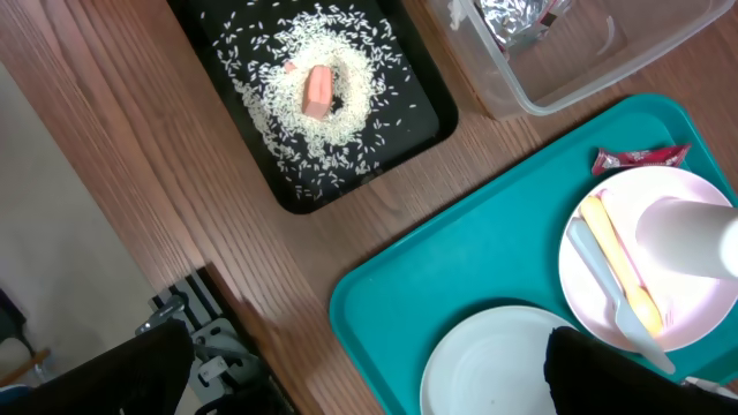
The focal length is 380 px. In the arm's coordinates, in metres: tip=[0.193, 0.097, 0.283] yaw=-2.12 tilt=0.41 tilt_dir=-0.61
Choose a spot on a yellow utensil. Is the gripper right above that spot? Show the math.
Yellow utensil: at (593, 211)
Spot straight below the gripper: (361, 229)
Offset right in the image ≈ 0.228 m
Offset up in the image ≈ 0.021 m
Image right, in the arm's axes = (cos(yaw), sin(yaw)) = (cos(-2.12), sin(-2.12)) = (-0.522, -0.853)
Image up, in the arm's axes = (-sin(yaw), cos(yaw)) = (0.853, -0.522)
Move = offset right × image right + offset up × image up = 0.228 × (-0.522, -0.853) + 0.021 × (0.853, -0.522) = (-0.101, -0.205) m
New position = tip + move = (0.193, 0.097) + (-0.101, -0.205) = (0.092, -0.108) m
Length of the move = √((-0.101)² + (-0.205)²) = 0.229 m
Lined up (within 0.02 m)? 0.229 ≥ 0.02, so no
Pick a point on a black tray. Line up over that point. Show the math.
Black tray: at (427, 126)
Spot straight below the gripper: (361, 229)
Offset right in the image ≈ 0.065 m
Offset up in the image ≈ 0.105 m
Image right, in the arm's axes = (cos(yaw), sin(yaw)) = (cos(-2.12), sin(-2.12)) = (-0.522, -0.853)
Image up, in the arm's axes = (-sin(yaw), cos(yaw)) = (0.853, -0.522)
Move = offset right × image right + offset up × image up = 0.065 × (-0.522, -0.853) + 0.105 × (0.853, -0.522) = (0.056, -0.110) m
New position = tip + move = (0.193, 0.097) + (0.056, -0.110) = (0.249, -0.013) m
Length of the move = √(0.056² + (-0.110)²) = 0.123 m
Lined up before moving (within 0.02 m)? 0.123 ≥ 0.02, so no
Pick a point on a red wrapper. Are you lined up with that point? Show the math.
Red wrapper: at (667, 156)
Spot straight below the gripper: (361, 229)
Offset right in the image ≈ 0.299 m
Offset up in the image ≈ 0.077 m
Image right, in the arm's axes = (cos(yaw), sin(yaw)) = (cos(-2.12), sin(-2.12)) = (-0.522, -0.853)
Image up, in the arm's axes = (-sin(yaw), cos(yaw)) = (0.853, -0.522)
Move = offset right × image right + offset up × image up = 0.299 × (-0.522, -0.853) + 0.077 × (0.853, -0.522) = (-0.090, -0.295) m
New position = tip + move = (0.193, 0.097) + (-0.090, -0.295) = (0.103, -0.198) m
Length of the move = √((-0.090)² + (-0.295)²) = 0.308 m
Lined up (within 0.02 m)? 0.308 ≥ 0.02, so no
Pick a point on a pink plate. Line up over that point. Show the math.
Pink plate: at (695, 299)
Spot straight below the gripper: (361, 229)
Offset right in the image ≈ 0.343 m
Offset up in the image ≈ -0.068 m
Image right, in the arm's axes = (cos(yaw), sin(yaw)) = (cos(-2.12), sin(-2.12)) = (-0.522, -0.853)
Image up, in the arm's axes = (-sin(yaw), cos(yaw)) = (0.853, -0.522)
Move = offset right × image right + offset up × image up = 0.343 × (-0.522, -0.853) + (-0.068) × (0.853, -0.522) = (-0.237, -0.257) m
New position = tip + move = (0.193, 0.097) + (-0.237, -0.257) = (-0.044, -0.160) m
Length of the move = √((-0.237)² + (-0.257)²) = 0.350 m
Lined up before moving (within 0.02 m)? 0.350 ≥ 0.02, so no
